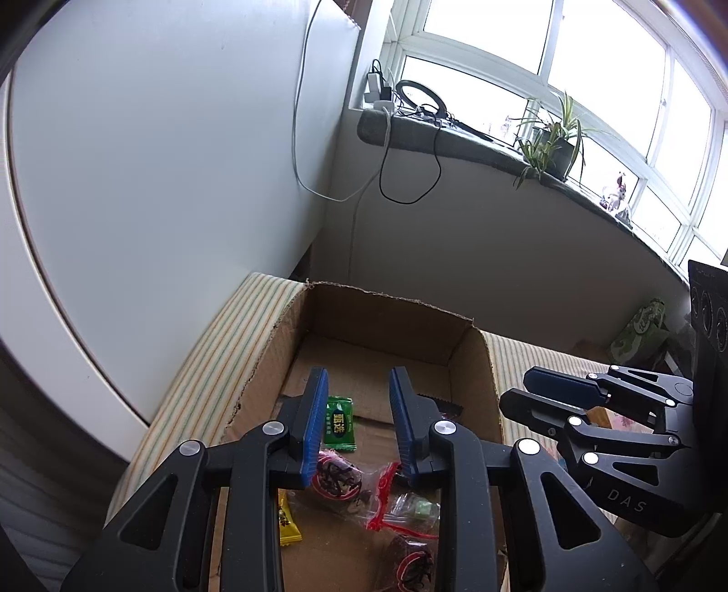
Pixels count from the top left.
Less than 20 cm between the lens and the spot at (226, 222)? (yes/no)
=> no
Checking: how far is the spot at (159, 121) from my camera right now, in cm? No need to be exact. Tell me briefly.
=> Looking through the camera, the spot at (159, 121) is about 12 cm away.
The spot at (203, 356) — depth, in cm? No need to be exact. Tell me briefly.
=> From the viewpoint of this photo, the spot at (203, 356) is 24 cm away.
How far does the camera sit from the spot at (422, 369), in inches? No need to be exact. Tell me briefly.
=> The distance between the lens and the spot at (422, 369) is 11 in.
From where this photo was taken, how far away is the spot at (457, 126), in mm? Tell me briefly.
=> The spot at (457, 126) is at a depth of 973 mm.
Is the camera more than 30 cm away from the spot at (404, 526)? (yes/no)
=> no
